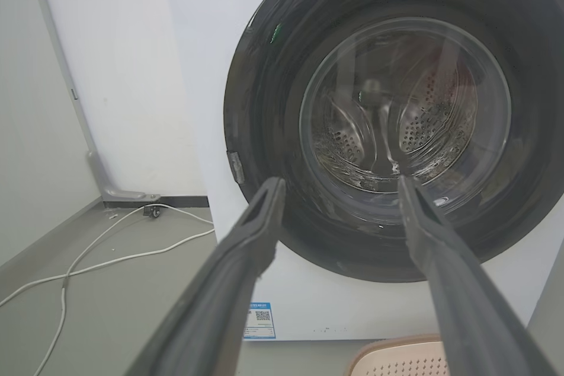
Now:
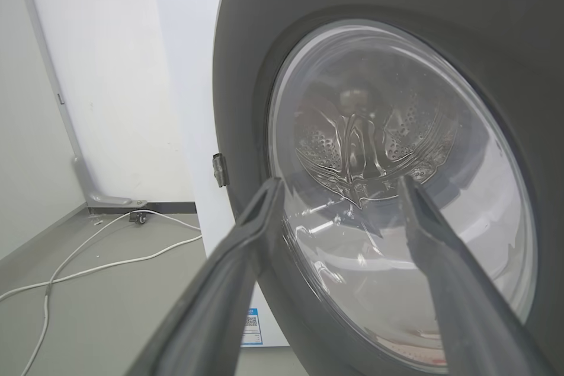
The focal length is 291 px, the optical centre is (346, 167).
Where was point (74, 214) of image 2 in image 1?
[90, 208]
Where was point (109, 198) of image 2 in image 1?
[123, 193]
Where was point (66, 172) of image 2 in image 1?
[81, 166]
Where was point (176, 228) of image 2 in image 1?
[189, 222]
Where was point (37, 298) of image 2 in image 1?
[54, 290]
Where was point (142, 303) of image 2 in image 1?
[156, 297]
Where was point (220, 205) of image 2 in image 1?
[237, 199]
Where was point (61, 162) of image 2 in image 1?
[76, 156]
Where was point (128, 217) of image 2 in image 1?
[142, 211]
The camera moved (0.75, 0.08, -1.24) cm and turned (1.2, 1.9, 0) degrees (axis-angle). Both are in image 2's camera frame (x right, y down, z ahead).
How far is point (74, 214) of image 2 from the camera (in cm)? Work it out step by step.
Same point in image 1: (90, 208)
Lens distortion: too large to triangulate
Depth ≈ 103.4 cm
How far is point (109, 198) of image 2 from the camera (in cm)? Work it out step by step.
Same point in image 1: (123, 193)
Lens distortion: too large to triangulate
Depth ≈ 107.5 cm
